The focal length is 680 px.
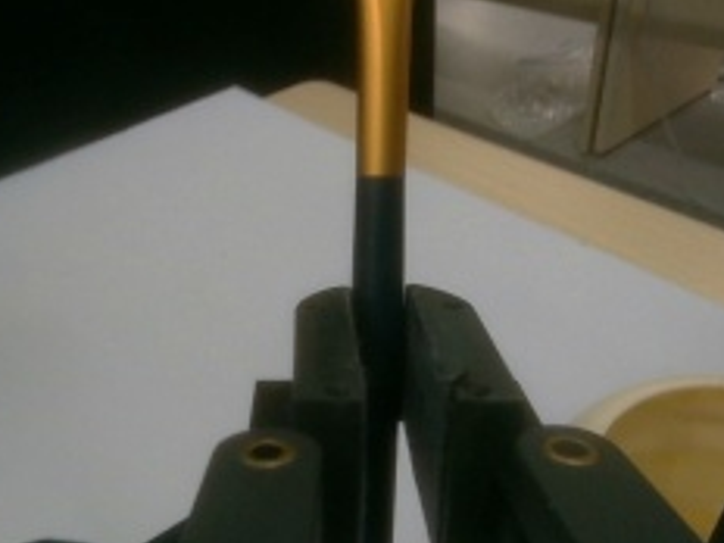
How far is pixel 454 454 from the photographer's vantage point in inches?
2.91

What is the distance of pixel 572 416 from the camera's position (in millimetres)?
320

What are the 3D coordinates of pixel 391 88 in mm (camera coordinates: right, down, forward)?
(4, -23, 88)

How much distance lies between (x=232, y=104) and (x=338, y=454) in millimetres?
607

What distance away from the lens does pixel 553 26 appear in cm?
247.1

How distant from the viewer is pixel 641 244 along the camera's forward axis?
17.57 inches

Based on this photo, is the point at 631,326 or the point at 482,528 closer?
the point at 482,528

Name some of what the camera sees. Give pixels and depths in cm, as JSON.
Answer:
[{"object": "makeup brush", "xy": [379, 110], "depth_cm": 8.8}]

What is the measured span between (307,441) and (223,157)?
510 millimetres

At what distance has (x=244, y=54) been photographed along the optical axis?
1123 millimetres

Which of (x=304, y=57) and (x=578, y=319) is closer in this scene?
(x=578, y=319)

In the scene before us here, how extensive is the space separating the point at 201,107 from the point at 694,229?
428 mm

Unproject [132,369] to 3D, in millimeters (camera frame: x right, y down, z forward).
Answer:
(-126, 54, 363)

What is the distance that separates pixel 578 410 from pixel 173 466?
0.192 meters

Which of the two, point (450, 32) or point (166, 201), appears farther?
point (450, 32)

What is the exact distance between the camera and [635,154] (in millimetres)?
1800

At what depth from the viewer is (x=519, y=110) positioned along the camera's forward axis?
202.5 cm

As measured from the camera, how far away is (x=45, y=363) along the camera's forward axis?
0.371 metres
